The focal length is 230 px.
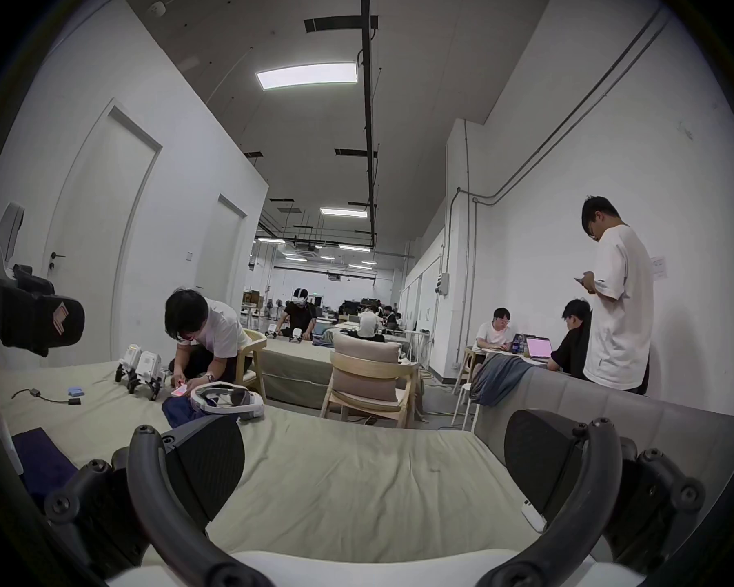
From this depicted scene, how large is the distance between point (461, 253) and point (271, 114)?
5306mm

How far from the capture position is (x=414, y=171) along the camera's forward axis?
609.9 centimetres

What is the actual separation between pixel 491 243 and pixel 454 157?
6.910 ft

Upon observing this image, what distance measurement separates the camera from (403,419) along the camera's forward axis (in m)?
1.258

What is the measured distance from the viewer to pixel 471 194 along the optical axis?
143.67 inches

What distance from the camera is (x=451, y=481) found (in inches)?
20.68

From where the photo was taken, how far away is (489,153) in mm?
3642

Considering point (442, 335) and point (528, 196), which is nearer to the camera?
point (528, 196)

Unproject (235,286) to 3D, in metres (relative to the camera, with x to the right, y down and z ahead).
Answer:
(-2.140, -0.125, 3.395)

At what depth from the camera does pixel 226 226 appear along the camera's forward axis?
297.7 cm

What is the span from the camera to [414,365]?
1.332 metres

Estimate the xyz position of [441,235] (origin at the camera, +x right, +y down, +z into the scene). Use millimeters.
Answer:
(1615, -1275, 4815)

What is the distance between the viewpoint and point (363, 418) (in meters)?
1.893

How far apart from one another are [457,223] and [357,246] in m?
4.529

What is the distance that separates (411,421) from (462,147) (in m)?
4.800

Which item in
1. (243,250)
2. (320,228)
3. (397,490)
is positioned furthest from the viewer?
(320,228)

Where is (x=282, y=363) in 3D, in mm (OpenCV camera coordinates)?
(-768, 627, 1957)

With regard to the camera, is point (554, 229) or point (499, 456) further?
point (554, 229)

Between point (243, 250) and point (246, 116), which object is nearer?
point (243, 250)

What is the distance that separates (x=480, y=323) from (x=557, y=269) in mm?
1676

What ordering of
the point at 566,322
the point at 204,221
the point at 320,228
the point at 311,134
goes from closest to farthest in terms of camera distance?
the point at 566,322
the point at 204,221
the point at 311,134
the point at 320,228

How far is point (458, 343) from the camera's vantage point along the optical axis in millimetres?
3422

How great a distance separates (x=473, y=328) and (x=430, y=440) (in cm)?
296.2
